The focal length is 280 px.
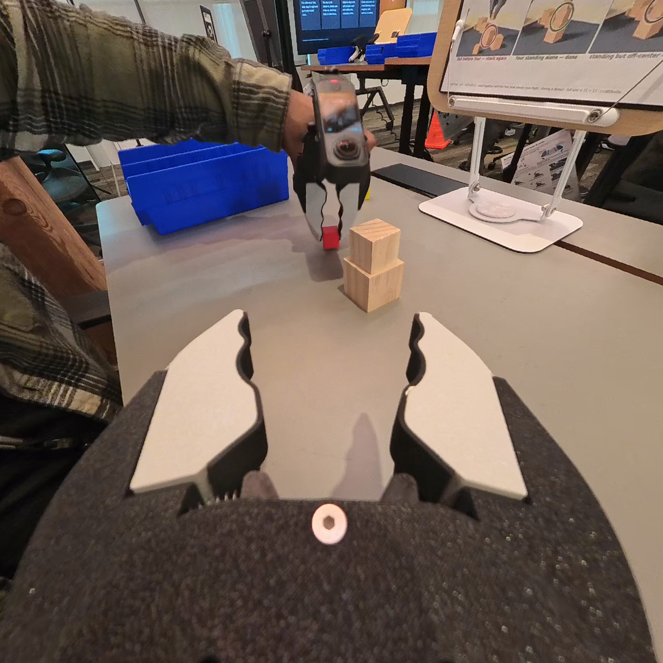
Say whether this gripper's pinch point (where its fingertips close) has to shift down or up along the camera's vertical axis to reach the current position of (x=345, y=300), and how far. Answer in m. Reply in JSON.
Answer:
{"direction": "up", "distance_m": 0.031}

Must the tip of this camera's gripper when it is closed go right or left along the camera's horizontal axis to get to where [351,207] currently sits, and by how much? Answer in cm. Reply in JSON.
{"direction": "right", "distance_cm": 2.7}

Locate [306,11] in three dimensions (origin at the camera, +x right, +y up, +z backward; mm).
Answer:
(-282, 3649, -3176)

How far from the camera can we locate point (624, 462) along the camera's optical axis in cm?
20.5

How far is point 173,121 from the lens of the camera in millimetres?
333

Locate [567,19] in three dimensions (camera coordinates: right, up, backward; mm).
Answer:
(261, 345, -308)

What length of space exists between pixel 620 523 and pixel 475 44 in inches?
21.99

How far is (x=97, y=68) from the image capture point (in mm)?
281

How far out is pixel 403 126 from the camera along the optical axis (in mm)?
2378

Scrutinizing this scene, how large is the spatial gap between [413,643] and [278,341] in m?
0.284

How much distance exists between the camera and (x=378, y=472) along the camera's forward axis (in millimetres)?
210

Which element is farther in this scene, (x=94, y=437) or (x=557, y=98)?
(x=557, y=98)

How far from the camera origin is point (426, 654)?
0.120 feet

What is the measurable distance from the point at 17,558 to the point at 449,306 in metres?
0.453

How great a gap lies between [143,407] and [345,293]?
29.9 cm

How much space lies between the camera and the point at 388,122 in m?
4.131

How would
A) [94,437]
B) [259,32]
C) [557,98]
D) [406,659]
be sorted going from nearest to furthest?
[406,659] → [94,437] → [557,98] → [259,32]

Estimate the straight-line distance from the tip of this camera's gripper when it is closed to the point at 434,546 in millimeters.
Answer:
108

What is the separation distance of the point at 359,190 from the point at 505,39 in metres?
0.264

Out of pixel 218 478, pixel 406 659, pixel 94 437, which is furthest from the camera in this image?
pixel 94 437

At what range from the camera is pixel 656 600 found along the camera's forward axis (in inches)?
6.11

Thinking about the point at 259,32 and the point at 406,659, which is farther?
the point at 259,32

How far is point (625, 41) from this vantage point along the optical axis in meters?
0.280

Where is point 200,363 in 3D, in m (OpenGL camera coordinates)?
(-0.043, -0.010, -0.091)

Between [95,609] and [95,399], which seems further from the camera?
[95,399]

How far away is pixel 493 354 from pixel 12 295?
469mm

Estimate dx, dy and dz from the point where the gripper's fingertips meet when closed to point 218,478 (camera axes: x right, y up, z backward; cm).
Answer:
(-2.6, -4.3, 8.0)
